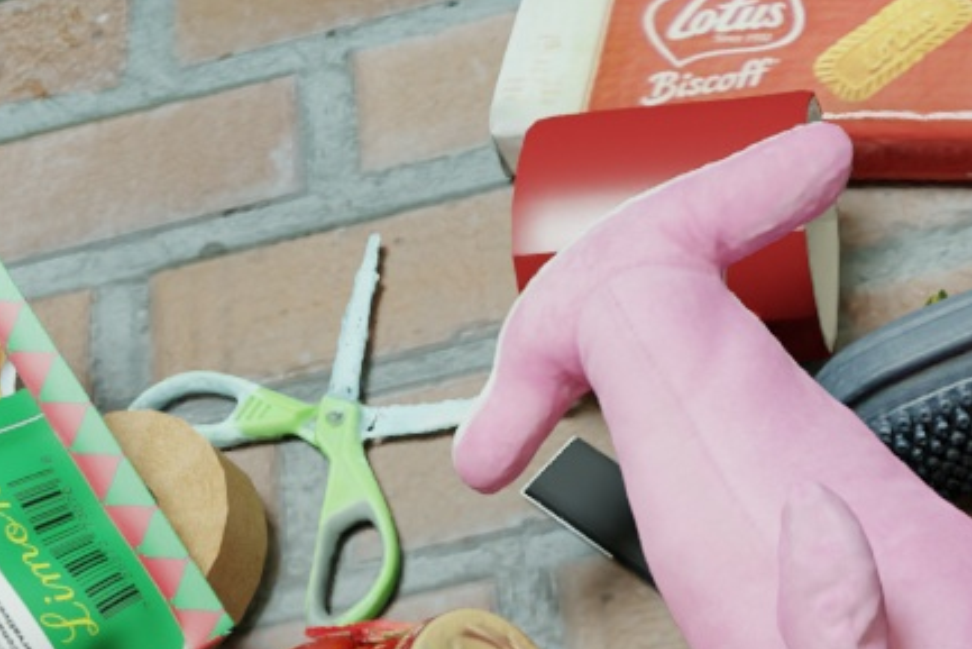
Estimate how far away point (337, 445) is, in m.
0.720
